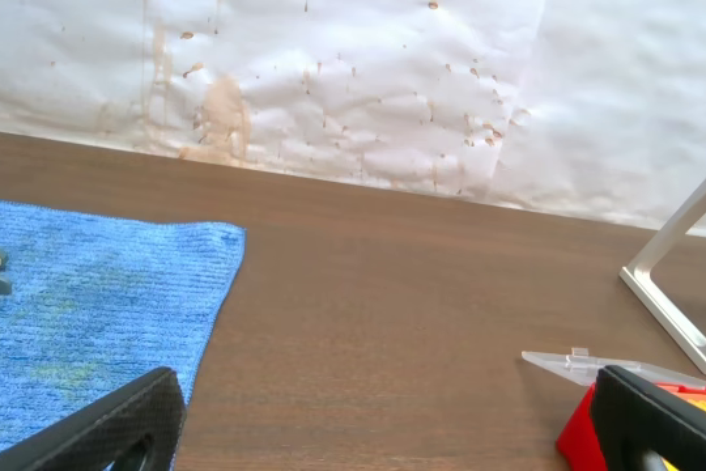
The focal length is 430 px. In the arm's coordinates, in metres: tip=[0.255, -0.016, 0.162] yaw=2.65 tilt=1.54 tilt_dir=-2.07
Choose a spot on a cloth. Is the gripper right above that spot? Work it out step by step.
Cloth: at (73, 314)
Spot straight below the gripper: below the picture
Error right in the picture: about -0.202 m
Error up in the picture: about 0.162 m
Picture right, in the arm's axes = (cos(yaw), sin(yaw)) = (cos(2.65), sin(2.65)) = (-0.882, 0.472)
Picture up, in the arm's axes = (-sin(yaw), cos(yaw)) = (-0.472, -0.882)
Move = error right * picture right + error up * picture up = -0.202 * (-0.882, 0.472) + 0.162 * (-0.472, -0.882) = (0.102, -0.238) m
Goal = tip + move = (0.255, -0.016) + (0.102, -0.238) = (0.357, -0.254) m
Distance to move = sqrt(0.102^2 + (-0.238)^2) = 0.259 m
Lined up (within 0.02 m)? 0.259 >= 0.02, so no
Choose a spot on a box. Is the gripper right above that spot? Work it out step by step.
Box: at (579, 435)
Spot straight below the gripper: below the picture
Error right in the picture: about 0.156 m
Error up in the picture: about 0.119 m
Picture right, in the arm's axes = (cos(yaw), sin(yaw)) = (cos(2.65), sin(2.65)) = (-0.882, 0.472)
Picture up, in the arm's axes = (-sin(yaw), cos(yaw)) = (-0.472, -0.882)
Move = error right * picture right + error up * picture up = 0.156 * (-0.882, 0.472) + 0.119 * (-0.472, -0.882) = (-0.194, -0.031) m
Goal = tip + move = (0.255, -0.016) + (-0.194, -0.031) = (0.061, -0.047) m
Distance to move = sqrt((-0.194)^2 + (-0.031)^2) = 0.196 m
Lined up (within 0.02 m)? 0.196 >= 0.02, so no
